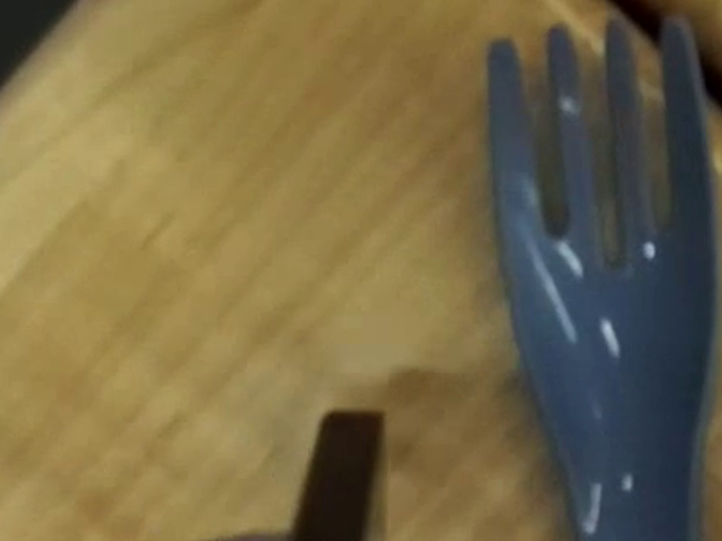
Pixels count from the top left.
Determine the distance from the blue-grey fork at (x=622, y=402) to the spot at pixel (x=454, y=393). About 2.4 cm, straight-line.
The blue-grey fork at (x=622, y=402) is how far from the camera? 15.5 cm.
Q: distance between the spot at pixel (x=190, y=464) and the spot at pixel (x=47, y=480)? Somewhere around 2.0 cm.
How do the spot at pixel (x=674, y=289) and the spot at pixel (x=190, y=464) compare, which is closer to the camera? The spot at pixel (x=674, y=289), it seems.
I'd like the distance from the camera to the spot at pixel (x=500, y=251). The spot at pixel (x=500, y=251) sits about 16.1 cm away.
Please report the distance between the lens and the spot at pixel (x=454, y=393). I'd estimate 16.9 cm.
